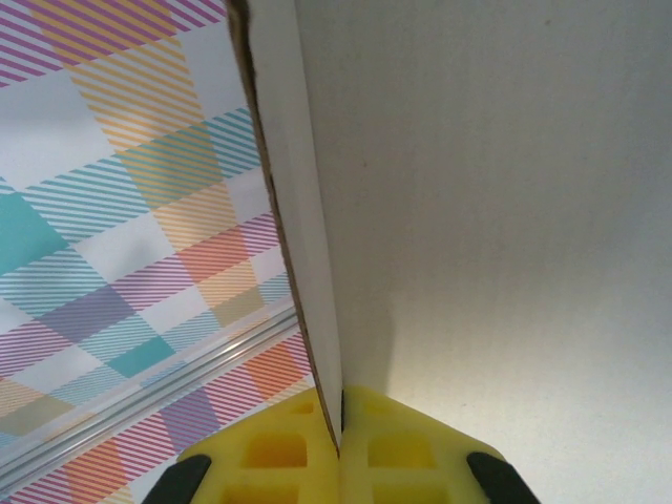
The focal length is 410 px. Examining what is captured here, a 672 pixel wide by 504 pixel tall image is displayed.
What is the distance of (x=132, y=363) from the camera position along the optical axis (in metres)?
0.677

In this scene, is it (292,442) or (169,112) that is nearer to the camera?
(292,442)

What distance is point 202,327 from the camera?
27.95 inches

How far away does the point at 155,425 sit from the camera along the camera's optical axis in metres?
0.755

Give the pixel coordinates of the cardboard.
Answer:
(494, 189)

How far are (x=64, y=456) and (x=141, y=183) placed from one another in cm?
59.3

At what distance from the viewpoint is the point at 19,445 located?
2.201 ft

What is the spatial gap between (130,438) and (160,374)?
4.96 inches

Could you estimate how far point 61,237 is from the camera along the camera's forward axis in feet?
1.370

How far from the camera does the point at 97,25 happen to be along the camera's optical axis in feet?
0.968

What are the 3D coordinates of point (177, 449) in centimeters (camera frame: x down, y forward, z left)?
(35.2, 73.4, 27.5)

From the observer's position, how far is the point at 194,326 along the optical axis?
27.31 inches

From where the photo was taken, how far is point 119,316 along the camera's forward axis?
0.565m

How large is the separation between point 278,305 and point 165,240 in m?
0.335

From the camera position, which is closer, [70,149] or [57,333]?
[70,149]

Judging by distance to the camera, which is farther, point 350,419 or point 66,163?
point 66,163

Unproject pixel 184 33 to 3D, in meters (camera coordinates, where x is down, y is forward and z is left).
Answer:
(-0.178, 0.330, 0.118)

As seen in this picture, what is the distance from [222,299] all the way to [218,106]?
0.360 metres
